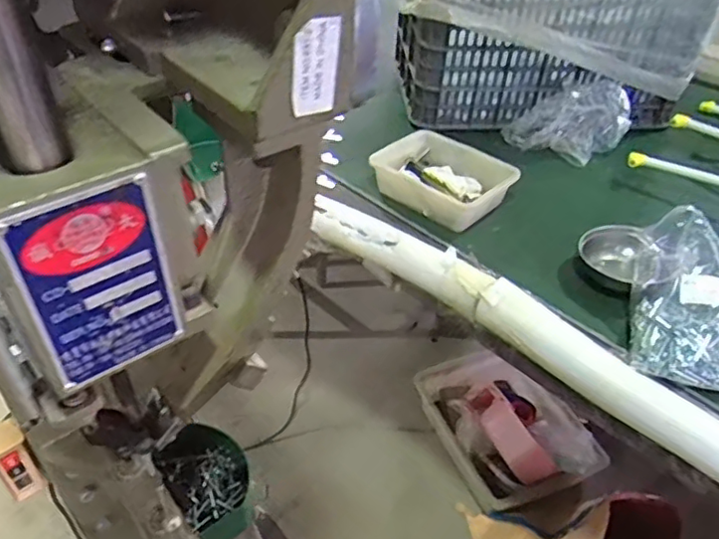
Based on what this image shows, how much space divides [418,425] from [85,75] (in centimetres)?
187.3

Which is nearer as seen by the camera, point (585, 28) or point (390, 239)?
point (390, 239)

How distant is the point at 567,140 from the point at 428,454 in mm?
946

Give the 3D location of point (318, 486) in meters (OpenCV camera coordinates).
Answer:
(-0.119, 0.624, 1.715)

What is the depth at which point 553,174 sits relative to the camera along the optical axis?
54.86 inches

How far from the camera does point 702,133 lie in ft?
4.726

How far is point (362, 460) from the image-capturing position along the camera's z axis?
1.760 metres

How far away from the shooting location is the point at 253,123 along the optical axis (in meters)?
0.286

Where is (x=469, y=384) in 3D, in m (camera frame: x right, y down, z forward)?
(0.348, 0.367, 1.937)

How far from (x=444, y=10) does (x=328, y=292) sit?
1.297 meters

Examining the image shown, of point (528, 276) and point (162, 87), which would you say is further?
point (528, 276)

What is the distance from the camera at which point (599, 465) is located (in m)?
1.640

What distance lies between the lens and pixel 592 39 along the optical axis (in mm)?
1368

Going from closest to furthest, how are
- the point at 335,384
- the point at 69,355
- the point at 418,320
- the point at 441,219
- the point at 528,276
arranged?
1. the point at 69,355
2. the point at 528,276
3. the point at 441,219
4. the point at 335,384
5. the point at 418,320

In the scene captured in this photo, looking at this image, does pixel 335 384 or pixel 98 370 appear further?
pixel 335 384

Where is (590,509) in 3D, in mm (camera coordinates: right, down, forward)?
(533, 559, 1416)

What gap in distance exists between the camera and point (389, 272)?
3.631 feet

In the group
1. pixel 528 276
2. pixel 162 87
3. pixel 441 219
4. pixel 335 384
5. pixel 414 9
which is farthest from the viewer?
pixel 335 384

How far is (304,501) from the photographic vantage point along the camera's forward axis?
5.540 feet

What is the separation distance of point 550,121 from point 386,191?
0.477 m

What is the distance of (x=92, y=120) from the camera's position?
30.9 cm

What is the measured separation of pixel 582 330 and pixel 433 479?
0.948 metres

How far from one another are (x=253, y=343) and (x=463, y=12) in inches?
42.47
